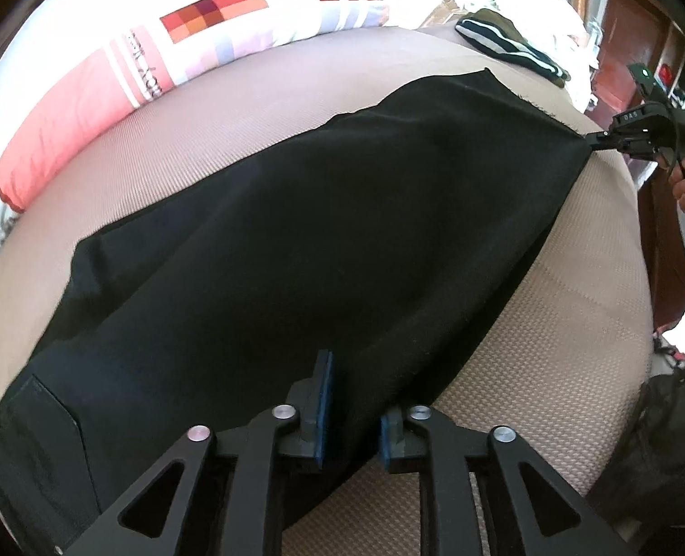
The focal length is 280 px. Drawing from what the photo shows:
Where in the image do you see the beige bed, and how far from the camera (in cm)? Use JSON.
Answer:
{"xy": [552, 364], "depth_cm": 11.8}

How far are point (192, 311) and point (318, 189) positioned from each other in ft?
0.340

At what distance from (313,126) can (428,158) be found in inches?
4.22

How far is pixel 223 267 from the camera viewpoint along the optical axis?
0.141m

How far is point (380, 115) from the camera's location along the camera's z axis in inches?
8.17

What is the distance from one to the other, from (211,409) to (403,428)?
0.092 m

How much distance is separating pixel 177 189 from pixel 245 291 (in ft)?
0.424

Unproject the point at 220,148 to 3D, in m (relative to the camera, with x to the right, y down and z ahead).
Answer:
(-0.108, -0.115, 0.212)

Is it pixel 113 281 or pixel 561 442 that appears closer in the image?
pixel 561 442

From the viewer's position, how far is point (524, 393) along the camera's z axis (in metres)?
0.113

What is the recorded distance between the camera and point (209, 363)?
121 mm

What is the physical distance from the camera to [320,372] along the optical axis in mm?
94

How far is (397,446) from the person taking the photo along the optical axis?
2.56 inches

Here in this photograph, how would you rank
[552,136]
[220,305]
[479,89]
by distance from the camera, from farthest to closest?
1. [479,89]
2. [552,136]
3. [220,305]

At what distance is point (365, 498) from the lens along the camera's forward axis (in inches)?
3.77

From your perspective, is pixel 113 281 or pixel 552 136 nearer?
pixel 113 281

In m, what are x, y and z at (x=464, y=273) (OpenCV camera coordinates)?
(0.067, -0.003, 0.143)

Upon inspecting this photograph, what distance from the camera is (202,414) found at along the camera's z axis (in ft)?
0.362

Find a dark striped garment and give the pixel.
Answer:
[507,45]
